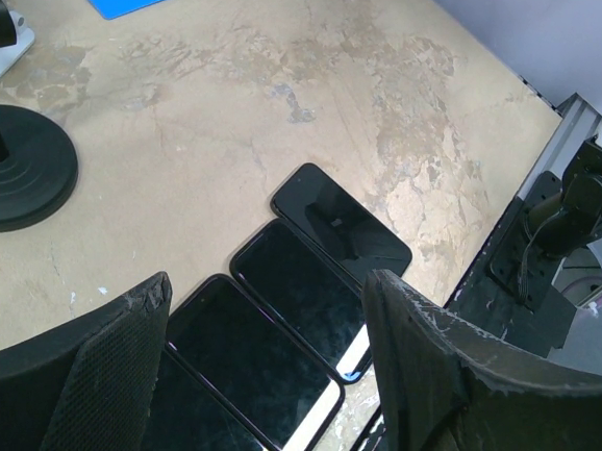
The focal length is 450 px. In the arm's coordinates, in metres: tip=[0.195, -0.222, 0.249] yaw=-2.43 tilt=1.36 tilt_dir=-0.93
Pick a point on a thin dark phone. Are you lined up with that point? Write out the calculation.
Thin dark phone: pixel (309, 201)
Spot straight below the gripper: (194, 379)
Offset right in the image: about 0.092 m
Offset up in the image: about 0.170 m
Image right, in the arm's axes = (cos(yaw), sin(yaw)) = (cos(-2.43), sin(-2.43)) = (-0.757, -0.653)
Image up, in the arm's axes = (-sin(yaw), cos(yaw)) = (0.653, -0.757)
Move = offset right * image right + offset up * image up = 0.092 * (-0.757, -0.653) + 0.170 * (0.653, -0.757) = (0.041, -0.189) m
New position = tip + move = (0.195, -0.222) + (0.041, -0.189) = (0.236, -0.411) m
Length of the move = sqrt(0.041^2 + (-0.189)^2) = 0.193 m
Lined up (within 0.02 m)? 0.193 >= 0.02, so no
